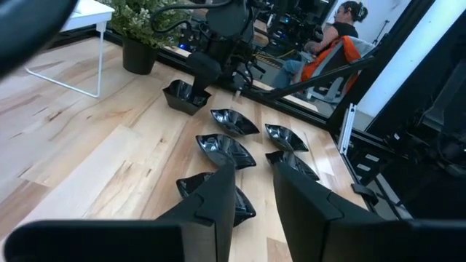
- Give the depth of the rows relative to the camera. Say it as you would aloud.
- Forty-seven centimetres.
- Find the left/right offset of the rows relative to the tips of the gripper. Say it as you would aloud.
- Left: twelve centimetres.
